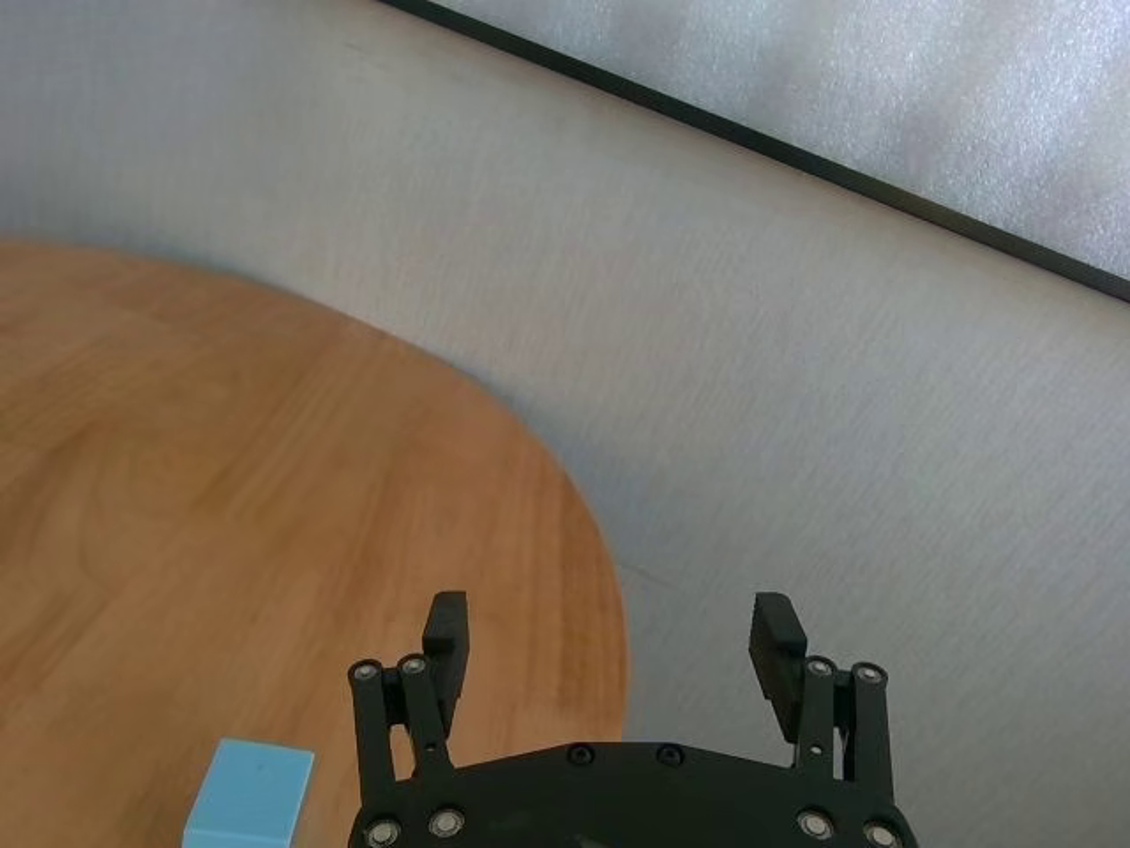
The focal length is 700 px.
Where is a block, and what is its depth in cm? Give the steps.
Location: (249, 802)
Edge pixels: (199, 790), (298, 809)
Apparent span = sqrt((298 - 199)**2 + (809 - 790)**2) = 101 px
True span ~ 3.0 cm
Distance from the camera = focal length * true span / apparent span = 700 * 3.0 / 101 = 20.8 cm
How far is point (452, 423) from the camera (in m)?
0.504
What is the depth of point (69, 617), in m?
0.276
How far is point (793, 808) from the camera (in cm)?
9.8
